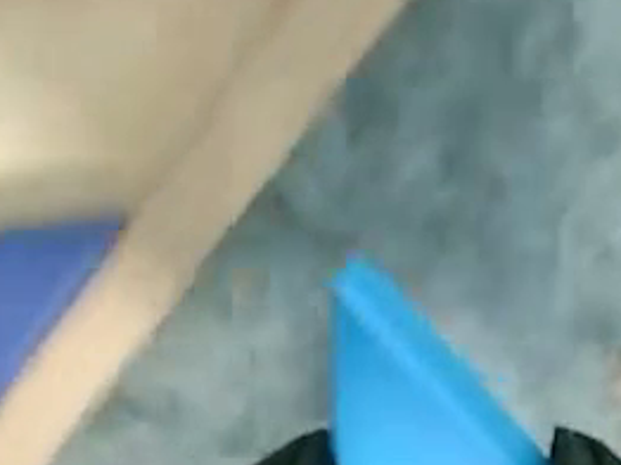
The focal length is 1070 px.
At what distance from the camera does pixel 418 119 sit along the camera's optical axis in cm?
13.5

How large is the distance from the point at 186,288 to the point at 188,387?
0.058 ft

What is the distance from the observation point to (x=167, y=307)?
0.14 m

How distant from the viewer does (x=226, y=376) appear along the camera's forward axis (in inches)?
5.75

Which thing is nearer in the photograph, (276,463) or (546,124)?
(276,463)

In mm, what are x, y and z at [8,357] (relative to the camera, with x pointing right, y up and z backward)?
(-36, -15, -139)

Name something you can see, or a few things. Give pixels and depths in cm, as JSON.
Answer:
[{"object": "tray", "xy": [292, 100], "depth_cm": 12.9}, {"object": "light blue triangle", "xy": [411, 435], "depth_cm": 11.2}]

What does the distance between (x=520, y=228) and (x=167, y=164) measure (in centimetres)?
4.5

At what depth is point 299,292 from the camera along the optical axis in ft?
0.47

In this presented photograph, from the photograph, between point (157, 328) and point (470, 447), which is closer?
point (470, 447)

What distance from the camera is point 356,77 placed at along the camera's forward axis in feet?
0.44

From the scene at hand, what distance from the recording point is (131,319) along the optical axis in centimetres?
13.7

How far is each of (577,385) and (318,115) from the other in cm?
5.0

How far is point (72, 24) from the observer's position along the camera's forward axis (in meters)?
0.13

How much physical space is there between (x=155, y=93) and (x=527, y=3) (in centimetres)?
4.7

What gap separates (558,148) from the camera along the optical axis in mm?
134

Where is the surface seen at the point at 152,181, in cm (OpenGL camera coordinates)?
(-1.9, 0.6, -14.0)
